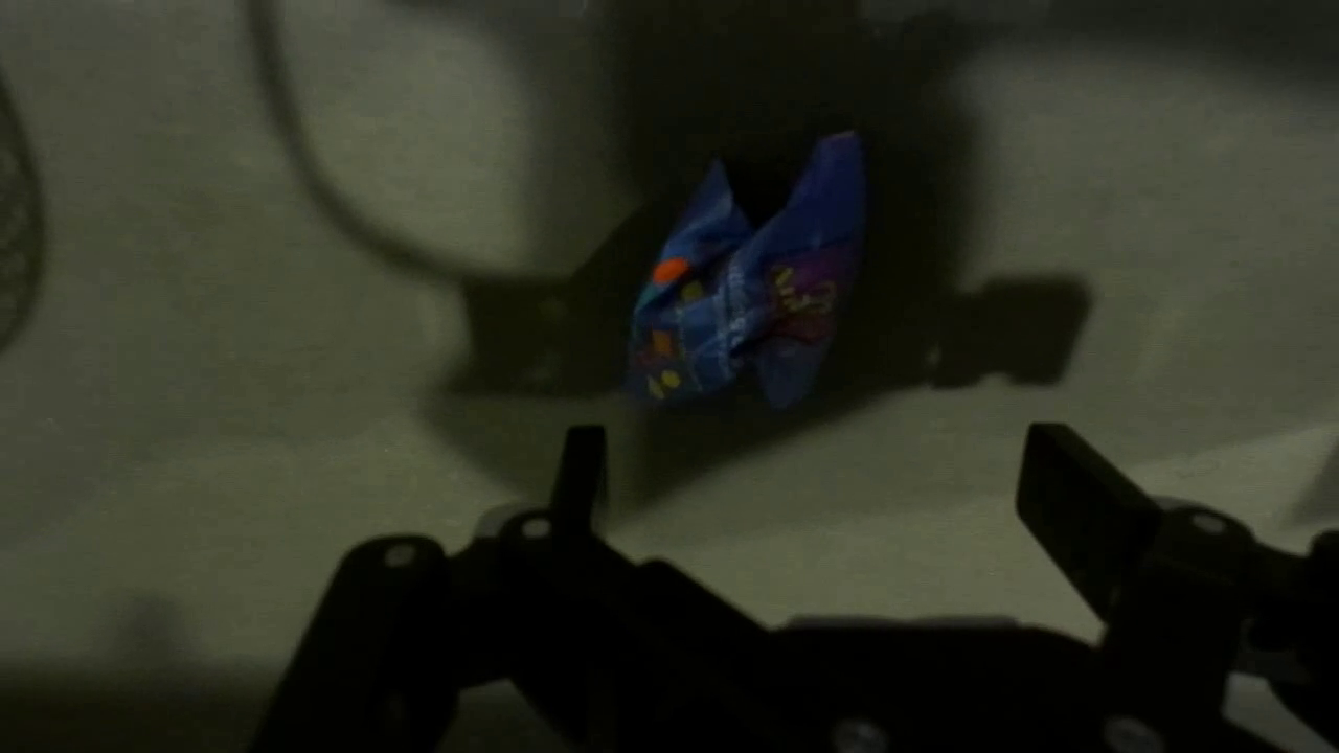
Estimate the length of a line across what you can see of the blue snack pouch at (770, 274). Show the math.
True size ≈ 4.0 cm
Edge pixels: (671, 237), (843, 301)
Size in pixels = √((843 - 671)² + (301 - 237)²) = 184 px
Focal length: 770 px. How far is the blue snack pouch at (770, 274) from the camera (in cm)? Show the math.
Depth = focal length × true size / size in pixels = 770 × 4.0 / 184 = 16.7 cm
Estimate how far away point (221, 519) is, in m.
0.254
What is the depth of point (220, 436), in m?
0.230
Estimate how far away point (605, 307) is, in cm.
19.9
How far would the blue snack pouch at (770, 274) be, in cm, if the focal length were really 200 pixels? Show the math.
Depth = focal length × true size / size in pixels = 200 × 4.0 / 184 = 4.3 cm
